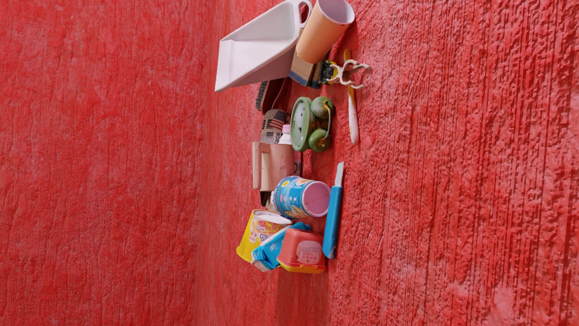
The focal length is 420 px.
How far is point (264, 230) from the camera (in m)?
0.985
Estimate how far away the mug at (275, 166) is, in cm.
92.6
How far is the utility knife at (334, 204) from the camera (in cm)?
79.9
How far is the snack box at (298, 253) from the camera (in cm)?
85.1
